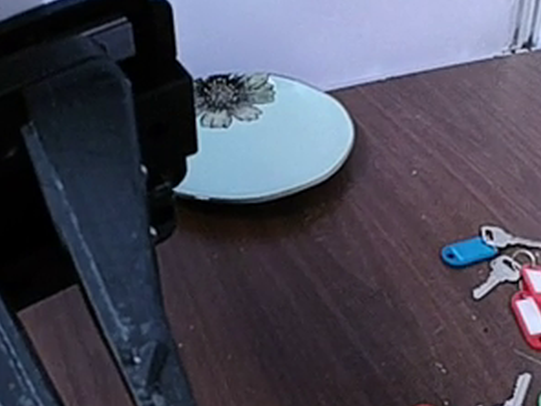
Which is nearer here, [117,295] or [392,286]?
[117,295]

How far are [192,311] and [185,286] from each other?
2.5 cm

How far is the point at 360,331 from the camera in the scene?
404 mm

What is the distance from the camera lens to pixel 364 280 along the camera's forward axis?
438 mm

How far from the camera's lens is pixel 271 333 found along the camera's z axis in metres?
0.40

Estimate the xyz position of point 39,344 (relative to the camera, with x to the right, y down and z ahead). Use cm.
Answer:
(-15.6, 9.6, 39.3)

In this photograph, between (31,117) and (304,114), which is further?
(304,114)

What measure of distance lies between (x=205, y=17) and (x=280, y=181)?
21.3cm

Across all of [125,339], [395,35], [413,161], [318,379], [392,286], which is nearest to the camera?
[125,339]

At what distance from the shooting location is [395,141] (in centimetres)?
56.8

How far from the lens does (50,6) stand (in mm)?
125

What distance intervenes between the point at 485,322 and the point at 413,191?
0.465ft

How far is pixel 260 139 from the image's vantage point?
1.827 ft

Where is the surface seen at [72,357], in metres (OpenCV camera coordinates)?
(-0.130, 0.102, 0.386)

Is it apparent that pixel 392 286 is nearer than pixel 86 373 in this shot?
No

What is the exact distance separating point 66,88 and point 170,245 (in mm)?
363

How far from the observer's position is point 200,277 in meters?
0.44

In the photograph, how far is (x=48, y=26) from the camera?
122 millimetres

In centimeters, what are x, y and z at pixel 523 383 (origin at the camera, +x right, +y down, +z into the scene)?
(16.6, 11.1, 36.8)

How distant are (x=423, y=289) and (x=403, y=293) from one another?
0.61 inches

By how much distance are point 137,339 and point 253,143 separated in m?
0.46

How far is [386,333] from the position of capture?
402mm

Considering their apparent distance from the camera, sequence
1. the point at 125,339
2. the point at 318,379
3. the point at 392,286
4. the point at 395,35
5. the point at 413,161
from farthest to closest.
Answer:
1. the point at 395,35
2. the point at 413,161
3. the point at 392,286
4. the point at 318,379
5. the point at 125,339
